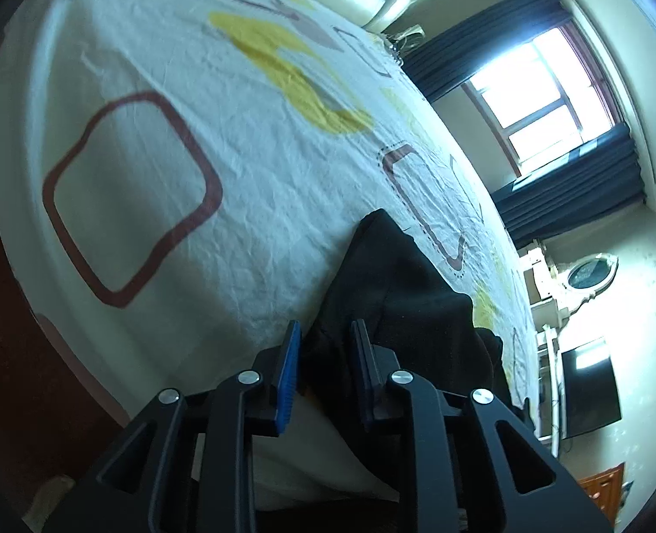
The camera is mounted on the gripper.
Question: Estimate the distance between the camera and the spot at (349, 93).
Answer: 37.2 cm.

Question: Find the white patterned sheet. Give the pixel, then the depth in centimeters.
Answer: (250, 188), 16.2 cm

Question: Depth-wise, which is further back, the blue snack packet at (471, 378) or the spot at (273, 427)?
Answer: I don't see any blue snack packet in this image.

